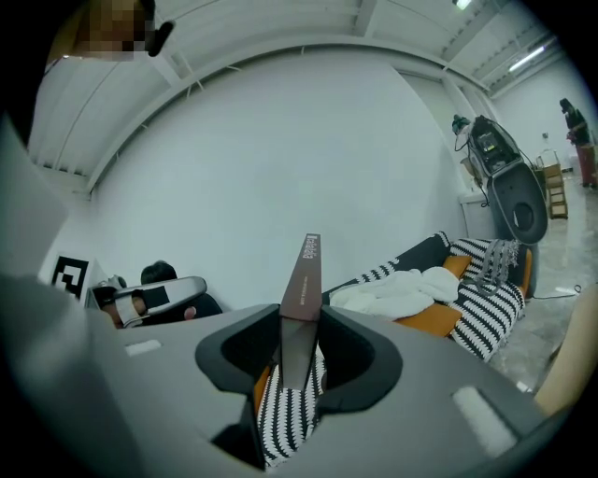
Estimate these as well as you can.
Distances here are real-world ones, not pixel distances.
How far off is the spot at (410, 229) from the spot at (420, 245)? 0.137 m
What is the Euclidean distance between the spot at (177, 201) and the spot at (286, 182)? 0.777 m
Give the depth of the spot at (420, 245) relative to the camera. 0.810 m
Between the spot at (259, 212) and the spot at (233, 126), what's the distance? 0.659 m
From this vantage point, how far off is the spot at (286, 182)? 0.807 m
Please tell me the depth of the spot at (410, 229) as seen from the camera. 0.823 m
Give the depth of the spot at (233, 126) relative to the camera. 0.786 m
